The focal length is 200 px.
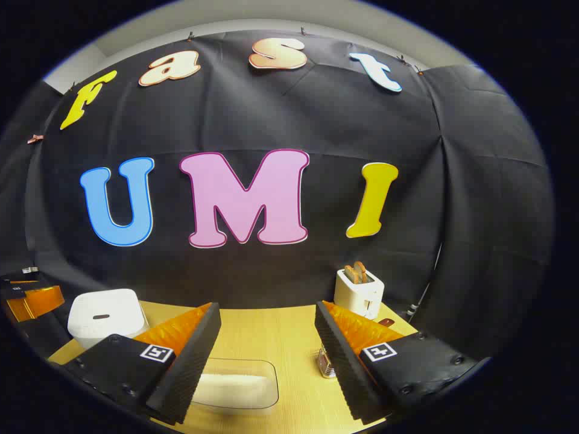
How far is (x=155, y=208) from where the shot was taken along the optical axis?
18.15 inches

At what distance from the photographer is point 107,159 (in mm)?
366

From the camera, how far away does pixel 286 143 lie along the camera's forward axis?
1.653ft

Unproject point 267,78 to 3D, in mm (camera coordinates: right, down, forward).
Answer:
(-46, -470, 439)

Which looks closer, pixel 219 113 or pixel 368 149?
pixel 219 113

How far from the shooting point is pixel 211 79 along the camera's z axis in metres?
0.394

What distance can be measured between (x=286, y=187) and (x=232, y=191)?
0.481ft

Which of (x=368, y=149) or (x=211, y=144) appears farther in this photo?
(x=368, y=149)

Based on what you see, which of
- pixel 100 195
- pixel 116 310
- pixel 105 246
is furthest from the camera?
pixel 105 246

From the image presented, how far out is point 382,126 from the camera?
0.562m

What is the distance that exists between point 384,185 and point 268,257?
483mm

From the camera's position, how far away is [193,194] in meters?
0.477

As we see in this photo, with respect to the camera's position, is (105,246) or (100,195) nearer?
(100,195)

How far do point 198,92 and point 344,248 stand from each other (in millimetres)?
733

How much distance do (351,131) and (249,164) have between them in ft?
1.135

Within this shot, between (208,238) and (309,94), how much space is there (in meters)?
0.583

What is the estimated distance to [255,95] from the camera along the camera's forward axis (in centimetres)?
44.7

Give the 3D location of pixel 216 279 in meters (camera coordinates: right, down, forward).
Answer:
(-0.235, 0.237, 0.580)

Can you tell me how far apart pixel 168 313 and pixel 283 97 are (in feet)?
3.091

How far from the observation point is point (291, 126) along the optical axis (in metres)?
0.497

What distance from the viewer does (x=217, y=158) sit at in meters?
0.466

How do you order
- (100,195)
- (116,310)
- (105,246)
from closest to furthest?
(116,310), (100,195), (105,246)

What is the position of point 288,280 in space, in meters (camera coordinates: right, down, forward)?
(0.001, 0.249, 0.642)
